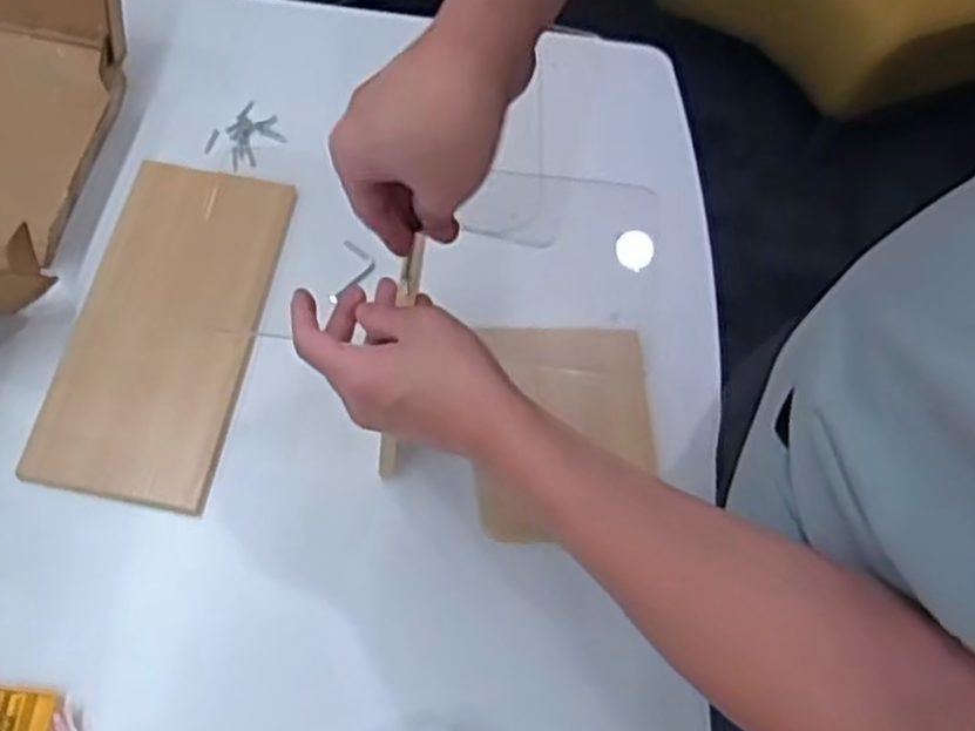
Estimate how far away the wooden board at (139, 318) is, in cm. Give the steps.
Endpoints: (208, 170), (106, 499)
Real size ≈ 31.2 cm
Size in pixels = √((208 - 106)² + (499 - 170)²) = 344 px
Focal length ≈ 840 px
Distance from the camera = focal length · real size / size in pixels = 840 · 31.2 / 344 = 76.2 cm
